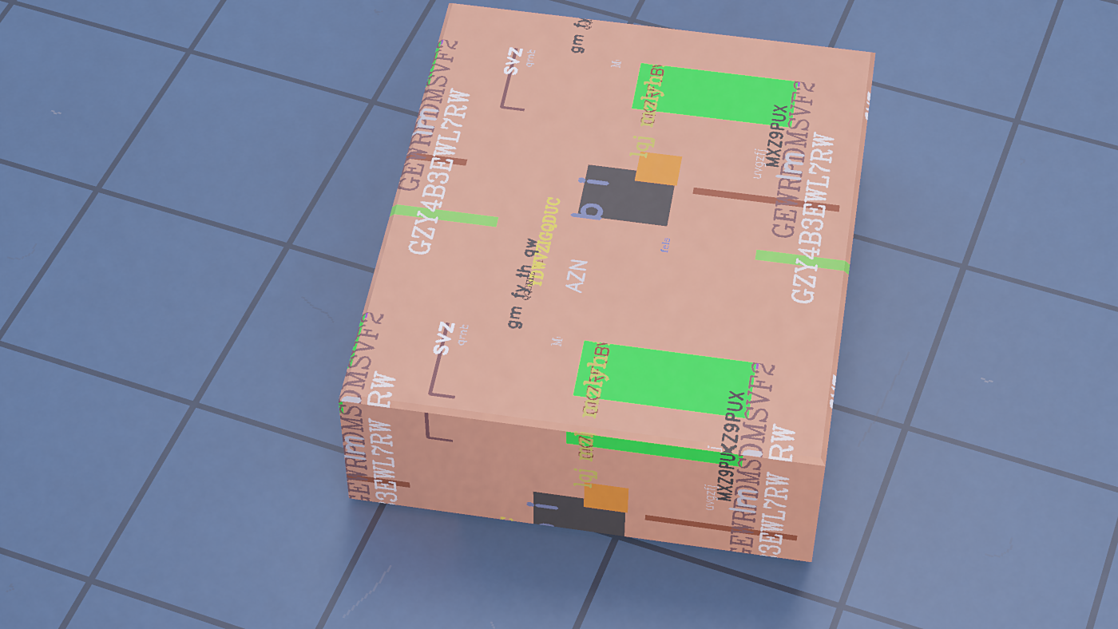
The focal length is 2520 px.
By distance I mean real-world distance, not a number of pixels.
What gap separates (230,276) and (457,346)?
0.200 ft

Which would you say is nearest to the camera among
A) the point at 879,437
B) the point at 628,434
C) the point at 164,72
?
the point at 628,434

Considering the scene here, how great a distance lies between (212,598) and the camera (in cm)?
38.8

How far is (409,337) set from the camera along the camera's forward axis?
386 millimetres

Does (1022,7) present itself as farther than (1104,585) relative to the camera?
Yes

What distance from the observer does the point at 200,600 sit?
1.273 ft

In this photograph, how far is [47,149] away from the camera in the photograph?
448 millimetres

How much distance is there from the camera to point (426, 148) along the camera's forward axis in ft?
1.35

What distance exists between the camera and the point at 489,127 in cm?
41.5

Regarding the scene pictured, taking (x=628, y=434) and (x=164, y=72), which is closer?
(x=628, y=434)

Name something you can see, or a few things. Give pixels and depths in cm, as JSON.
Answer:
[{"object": "box", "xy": [613, 283], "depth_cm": 39.3}]

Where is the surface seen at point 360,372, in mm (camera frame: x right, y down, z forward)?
(-30, 9, 382)

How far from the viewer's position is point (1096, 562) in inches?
15.47

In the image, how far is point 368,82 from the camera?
459 millimetres

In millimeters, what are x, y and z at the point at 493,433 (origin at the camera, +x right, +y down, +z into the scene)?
(-10, 18, 379)

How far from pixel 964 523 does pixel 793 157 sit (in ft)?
0.21

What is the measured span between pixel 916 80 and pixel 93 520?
0.556 feet
